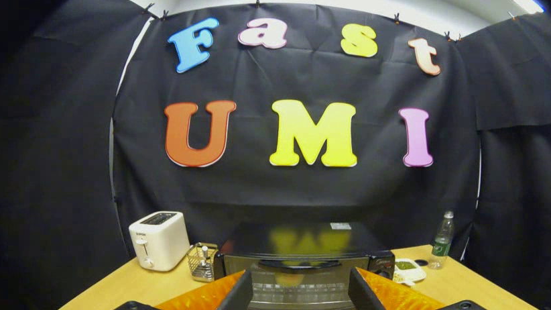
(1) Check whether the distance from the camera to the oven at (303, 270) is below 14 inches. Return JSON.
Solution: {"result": true}
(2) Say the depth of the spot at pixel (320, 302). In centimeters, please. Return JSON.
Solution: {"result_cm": 30.7}
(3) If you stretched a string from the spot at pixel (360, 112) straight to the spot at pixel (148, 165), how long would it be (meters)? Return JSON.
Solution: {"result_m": 0.860}
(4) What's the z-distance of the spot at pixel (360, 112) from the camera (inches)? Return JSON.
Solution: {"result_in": 30.5}
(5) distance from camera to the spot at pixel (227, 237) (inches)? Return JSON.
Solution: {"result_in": 28.6}
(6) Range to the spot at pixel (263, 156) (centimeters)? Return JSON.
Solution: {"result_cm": 75.4}
